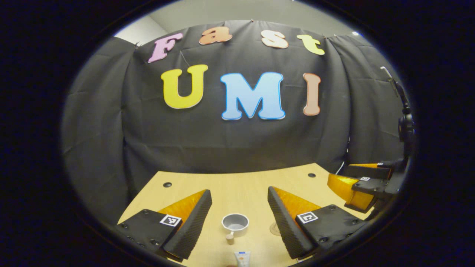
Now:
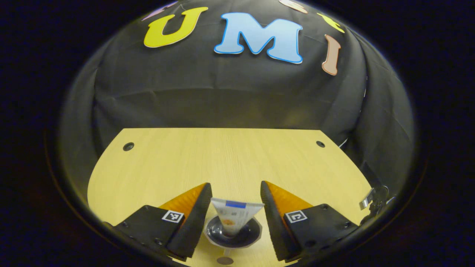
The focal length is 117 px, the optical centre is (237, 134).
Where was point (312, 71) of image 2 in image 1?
[296, 119]
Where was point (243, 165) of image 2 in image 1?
[249, 197]
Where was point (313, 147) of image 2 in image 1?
[304, 179]
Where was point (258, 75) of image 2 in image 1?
[255, 133]
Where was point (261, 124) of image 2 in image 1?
[263, 168]
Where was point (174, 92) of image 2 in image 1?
[196, 148]
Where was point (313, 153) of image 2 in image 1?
[304, 184]
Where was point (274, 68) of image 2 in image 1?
[265, 126]
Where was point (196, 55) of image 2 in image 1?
[209, 121]
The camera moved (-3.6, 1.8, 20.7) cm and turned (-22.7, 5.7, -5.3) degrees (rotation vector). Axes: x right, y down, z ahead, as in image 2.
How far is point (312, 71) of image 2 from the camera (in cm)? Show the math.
Same point in image 1: (296, 119)
Lens distortion: too large to triangulate
Depth by eye ≈ 40.5 cm
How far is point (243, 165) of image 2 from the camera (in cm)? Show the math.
Same point in image 1: (249, 197)
Lens distortion: too large to triangulate
Depth by eye ≈ 34.1 cm
